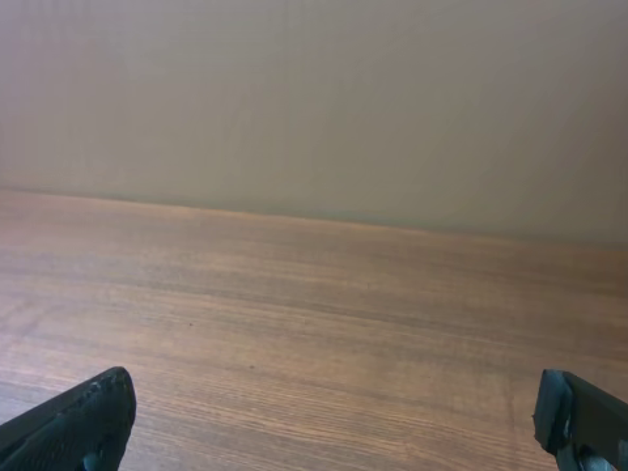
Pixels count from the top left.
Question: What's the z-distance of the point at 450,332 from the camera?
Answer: Close to 40.1 centimeters.

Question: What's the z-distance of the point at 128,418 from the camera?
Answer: Close to 9.6 centimeters.

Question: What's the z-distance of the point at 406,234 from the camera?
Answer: Close to 60.1 centimeters.

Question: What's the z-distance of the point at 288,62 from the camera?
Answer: Close to 58.2 centimeters.

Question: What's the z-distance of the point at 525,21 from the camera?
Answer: Close to 49.2 centimeters.

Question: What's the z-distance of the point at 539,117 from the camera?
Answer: Close to 53.3 centimeters.

